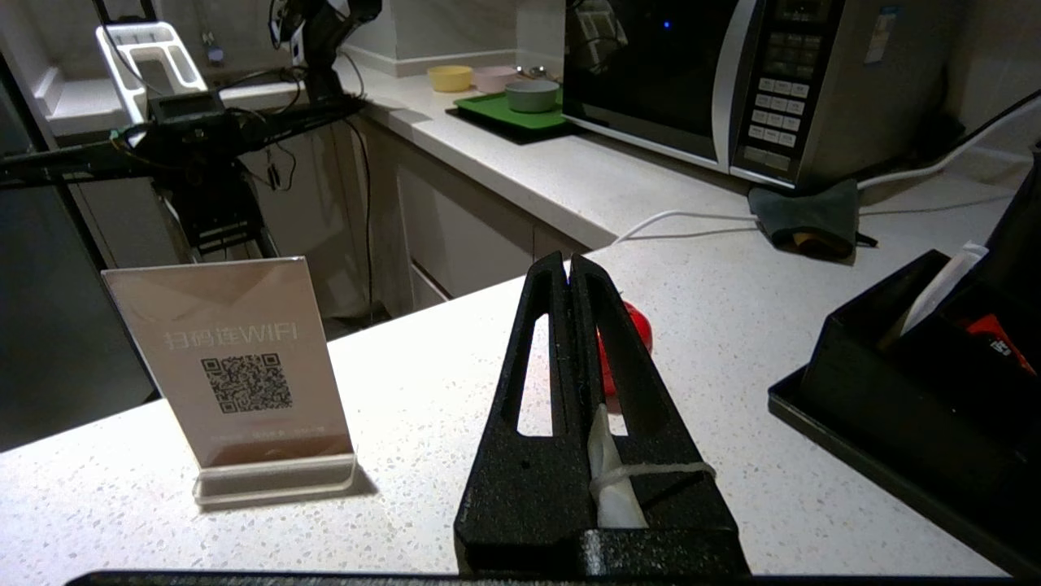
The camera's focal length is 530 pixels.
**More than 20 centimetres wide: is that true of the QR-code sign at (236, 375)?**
no

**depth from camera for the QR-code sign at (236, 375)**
about 30.6 centimetres

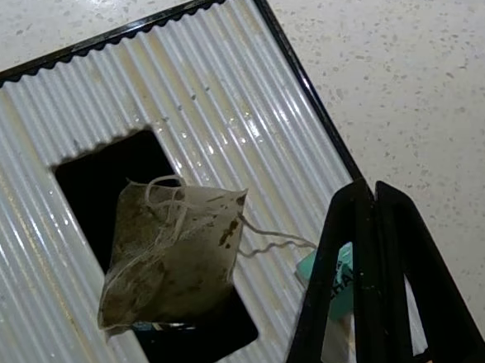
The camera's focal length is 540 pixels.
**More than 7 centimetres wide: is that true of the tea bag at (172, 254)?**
no

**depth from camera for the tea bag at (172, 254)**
about 14.0 centimetres

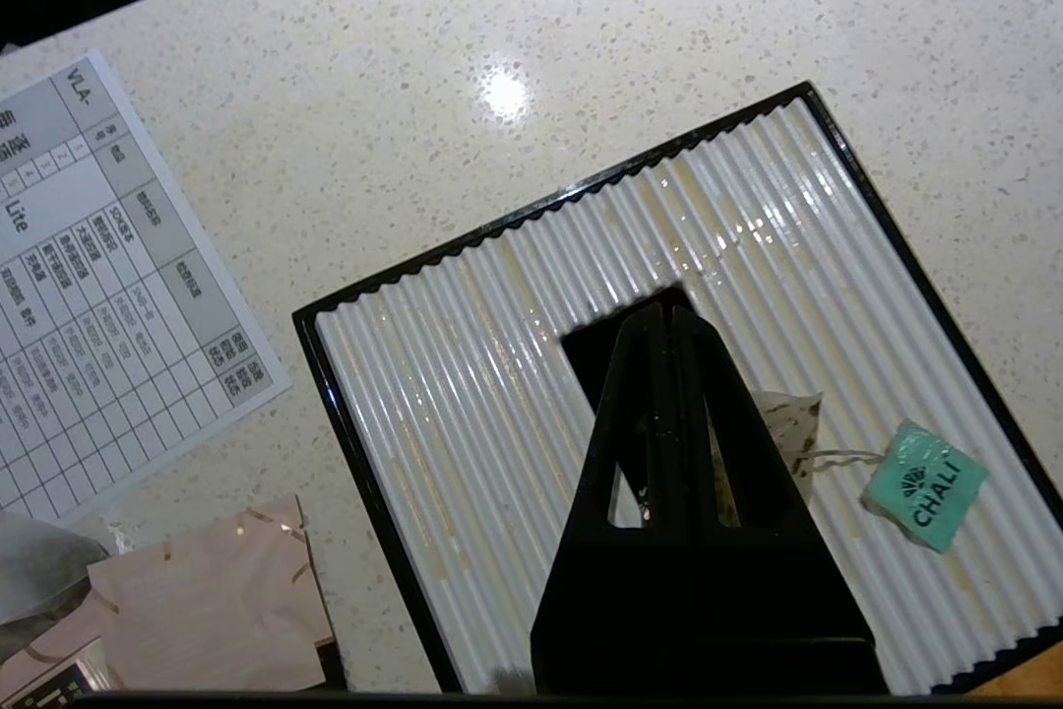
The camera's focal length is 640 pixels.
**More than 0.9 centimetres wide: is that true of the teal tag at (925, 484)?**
yes

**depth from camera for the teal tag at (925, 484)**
about 13.1 centimetres

